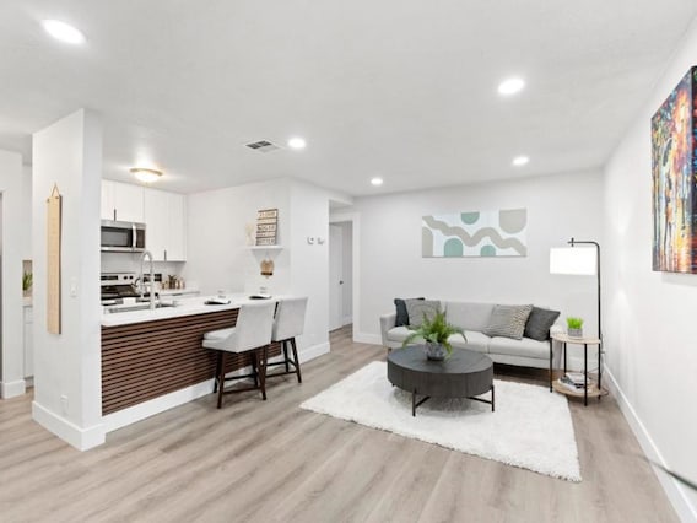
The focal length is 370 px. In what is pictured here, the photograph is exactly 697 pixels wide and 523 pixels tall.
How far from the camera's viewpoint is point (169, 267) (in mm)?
5979

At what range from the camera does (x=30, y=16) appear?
1709 millimetres

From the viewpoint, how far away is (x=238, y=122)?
3.00 meters

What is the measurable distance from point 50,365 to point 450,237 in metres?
4.82

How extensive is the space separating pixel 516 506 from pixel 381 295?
4089 mm

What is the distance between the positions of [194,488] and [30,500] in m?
0.92

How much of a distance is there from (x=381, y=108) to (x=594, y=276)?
360 centimetres

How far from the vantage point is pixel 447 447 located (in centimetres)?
272

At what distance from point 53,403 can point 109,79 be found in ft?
8.33

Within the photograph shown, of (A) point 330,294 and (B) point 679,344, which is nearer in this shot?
(B) point 679,344

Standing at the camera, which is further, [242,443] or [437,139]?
[437,139]

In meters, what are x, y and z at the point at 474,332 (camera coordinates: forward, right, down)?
(4.92, 1.67, 0.94)

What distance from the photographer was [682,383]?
201 cm

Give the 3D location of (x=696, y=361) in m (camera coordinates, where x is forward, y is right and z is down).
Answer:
(1.85, 1.73, 0.50)

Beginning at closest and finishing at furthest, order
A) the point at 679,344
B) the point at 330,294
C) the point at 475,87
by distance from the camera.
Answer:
1. the point at 679,344
2. the point at 475,87
3. the point at 330,294

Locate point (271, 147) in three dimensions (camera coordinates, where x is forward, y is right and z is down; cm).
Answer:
(365, -77, -113)

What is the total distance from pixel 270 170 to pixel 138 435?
304cm

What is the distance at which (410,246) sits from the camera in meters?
5.82

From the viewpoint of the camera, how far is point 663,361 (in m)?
2.31

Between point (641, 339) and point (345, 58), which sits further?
point (641, 339)

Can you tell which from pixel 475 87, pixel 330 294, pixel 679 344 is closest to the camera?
pixel 679 344

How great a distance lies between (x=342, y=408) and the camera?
339cm

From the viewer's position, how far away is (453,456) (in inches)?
103
